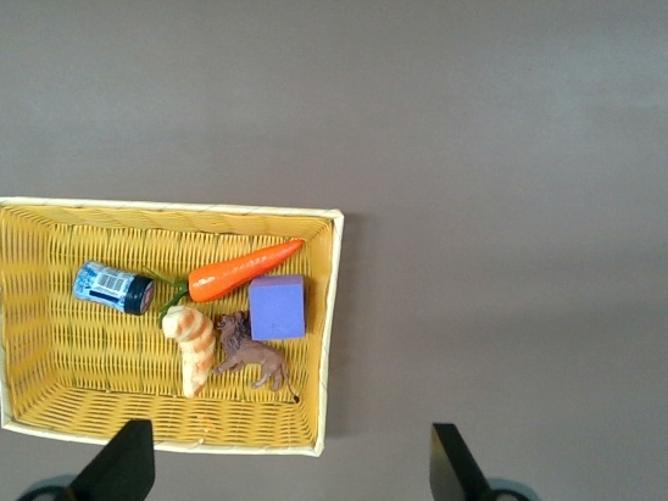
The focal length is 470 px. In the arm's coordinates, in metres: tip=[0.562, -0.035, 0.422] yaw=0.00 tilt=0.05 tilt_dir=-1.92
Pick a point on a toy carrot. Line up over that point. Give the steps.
Toy carrot: pixel (212, 280)
Spot straight below the gripper: (321, 259)
Gap right in the image: about -0.127 m
Gap up in the image: about -0.024 m
Image right, in the arm's axes = (cos(yaw), sin(yaw)) = (cos(0.00), sin(0.00)) = (1.000, 0.000)
Image up, in the arm's axes = (-sin(yaw), cos(yaw)) = (0.000, 1.000)
Move = gap right * image right + gap up * image up = -0.127 * (1.000, 0.000) + (-0.024) * (0.000, 1.000) = (-0.127, -0.024) m
Goal = tip + move = (0.562, -0.035) + (-0.127, -0.024) = (0.435, -0.059) m
Length of the move = sqrt((-0.127)^2 + (-0.024)^2) = 0.129 m
Lined up before moving (within 0.02 m)? 0.129 >= 0.02, so no
